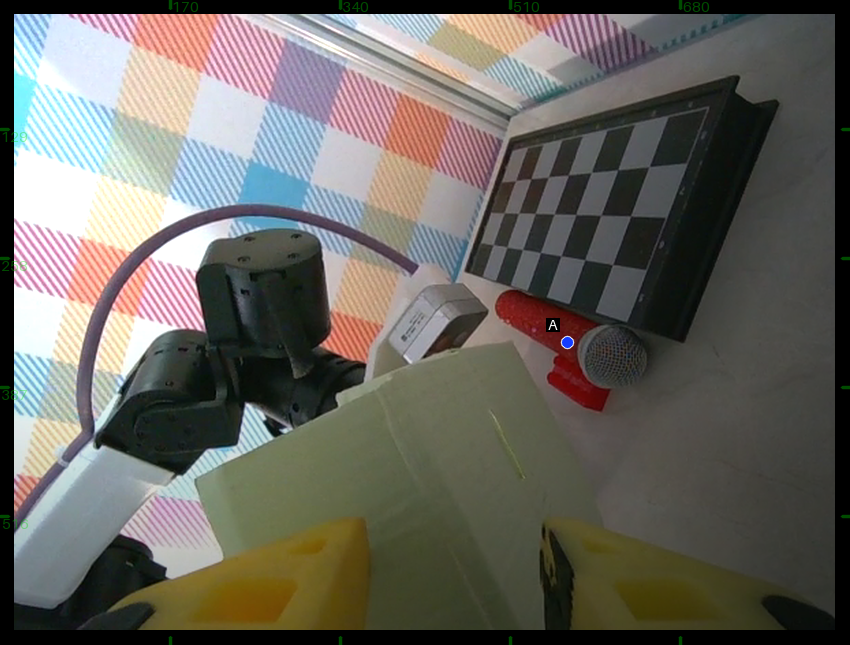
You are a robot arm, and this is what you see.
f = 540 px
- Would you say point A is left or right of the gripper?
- Right, I think.
